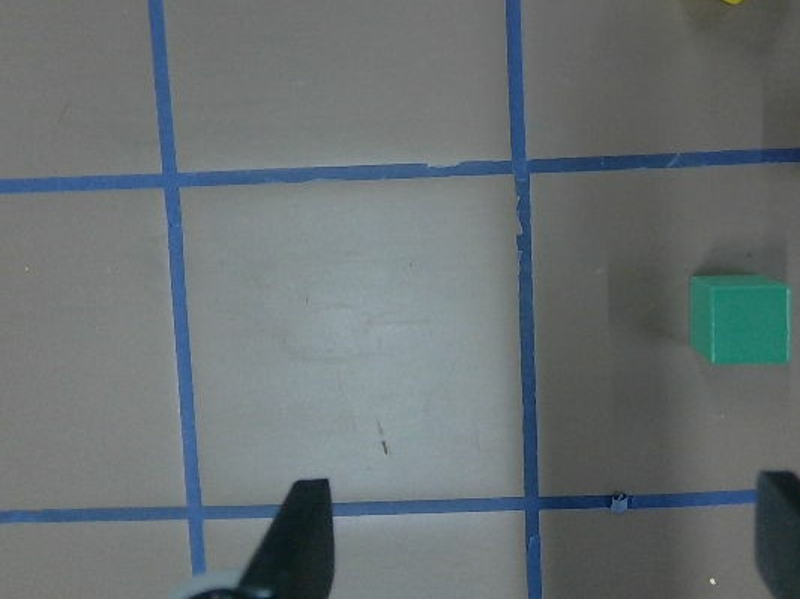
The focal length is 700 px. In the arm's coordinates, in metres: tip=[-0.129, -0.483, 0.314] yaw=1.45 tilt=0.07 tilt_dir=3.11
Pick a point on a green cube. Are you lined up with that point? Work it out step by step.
Green cube: pixel (739, 313)
Going straight down, the gripper lands at: (509, 304)
Offset right in the picture: about 0.140 m
Offset up in the picture: about -0.001 m
Picture right, in the arm's axes = (cos(yaw), sin(yaw)) = (cos(1.45), sin(1.45)) = (0.121, 0.993)
Picture up, in the arm's axes = (-sin(yaw), cos(yaw)) = (-0.993, 0.121)
Move = offset right * picture right + offset up * picture up = 0.140 * (0.121, 0.993) + (-0.001) * (-0.993, 0.121) = (0.018, 0.139) m
New position = tip + move = (-0.129, -0.483) + (0.018, 0.139) = (-0.111, -0.344) m
Length of the move = sqrt(0.018^2 + 0.139^2) = 0.140 m
Lined up (within 0.02 m)? 0.140 >= 0.02, so no
